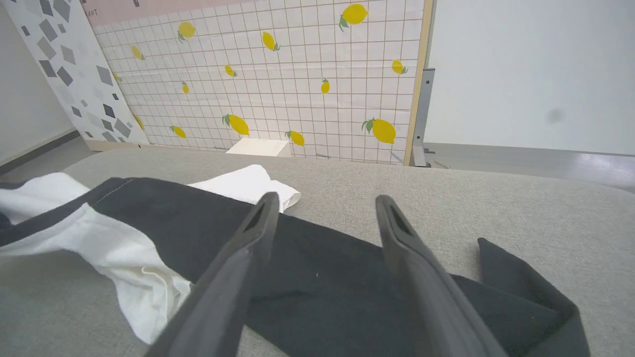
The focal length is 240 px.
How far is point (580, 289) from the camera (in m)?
0.200
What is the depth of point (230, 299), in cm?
6.6
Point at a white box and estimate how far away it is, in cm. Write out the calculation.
Position in the image: (250, 147)
Edge pixels: (233, 145), (290, 149)
Apparent size = √((290 - 233)² + (149 - 145)²) = 57 px
Physical size ≈ 24.0 cm
Distance = focal length × physical size / apparent size = 240 × 24.0 / 57 = 101.1 cm
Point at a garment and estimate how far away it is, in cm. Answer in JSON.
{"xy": [327, 311], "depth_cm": 19.5}
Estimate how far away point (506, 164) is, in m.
0.973
